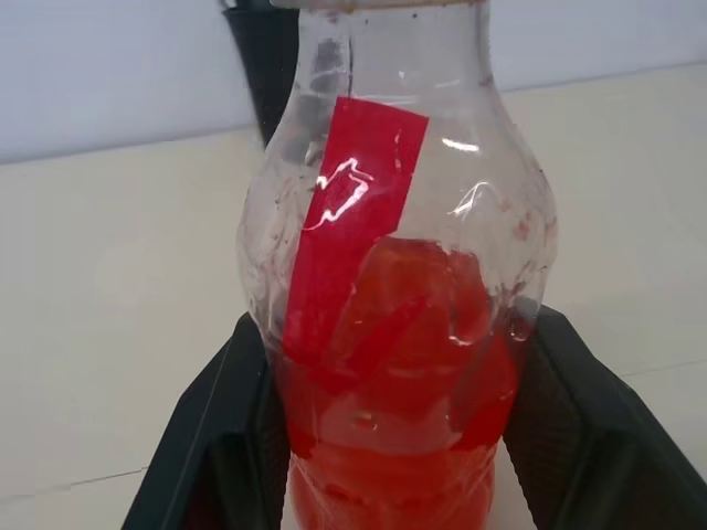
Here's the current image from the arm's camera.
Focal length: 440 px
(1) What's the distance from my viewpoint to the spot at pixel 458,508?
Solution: ~3.0 inches
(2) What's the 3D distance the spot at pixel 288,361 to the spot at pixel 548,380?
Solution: ~1.6 inches
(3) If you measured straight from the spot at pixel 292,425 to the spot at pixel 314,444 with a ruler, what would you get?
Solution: ~0.2 inches
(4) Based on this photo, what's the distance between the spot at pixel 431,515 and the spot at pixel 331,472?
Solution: ~0.8 inches
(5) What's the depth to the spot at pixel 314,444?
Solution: ~2.9 inches
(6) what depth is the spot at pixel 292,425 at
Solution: ~2.9 inches
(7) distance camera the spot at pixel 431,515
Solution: ~3.0 inches
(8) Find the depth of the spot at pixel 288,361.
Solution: ~2.6 inches
